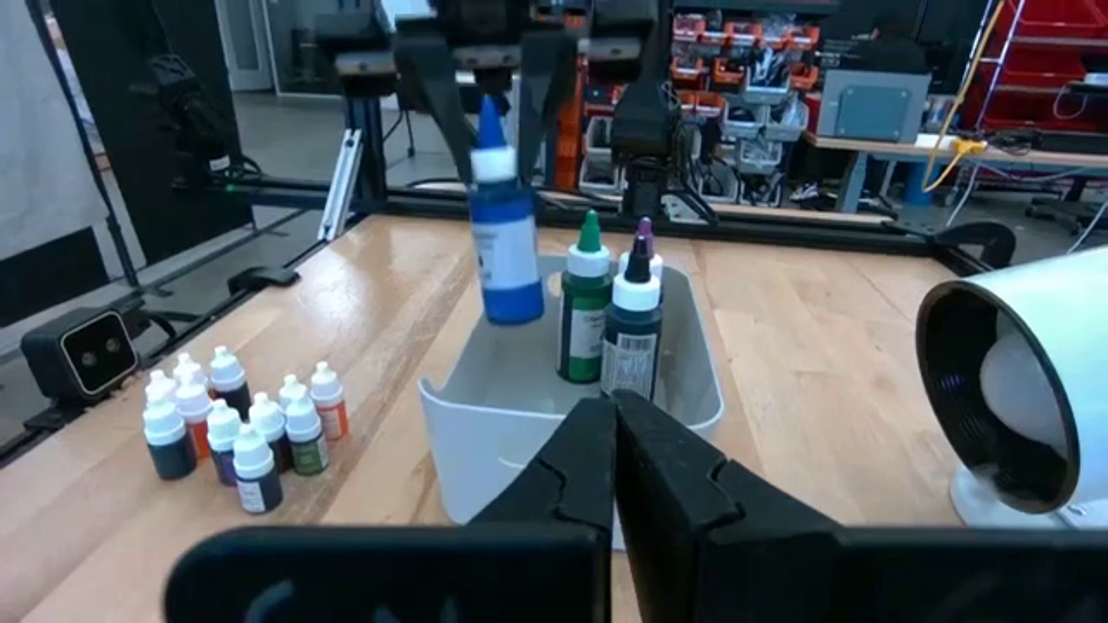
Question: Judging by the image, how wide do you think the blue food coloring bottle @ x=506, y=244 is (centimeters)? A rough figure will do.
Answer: 3

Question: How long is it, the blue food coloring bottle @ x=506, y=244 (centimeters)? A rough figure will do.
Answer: 12

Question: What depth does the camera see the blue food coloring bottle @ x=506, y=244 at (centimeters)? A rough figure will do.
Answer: 30

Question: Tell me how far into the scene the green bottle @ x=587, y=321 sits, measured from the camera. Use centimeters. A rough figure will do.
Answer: 37

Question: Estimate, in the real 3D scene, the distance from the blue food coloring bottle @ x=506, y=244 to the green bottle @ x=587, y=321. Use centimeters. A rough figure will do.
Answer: 10

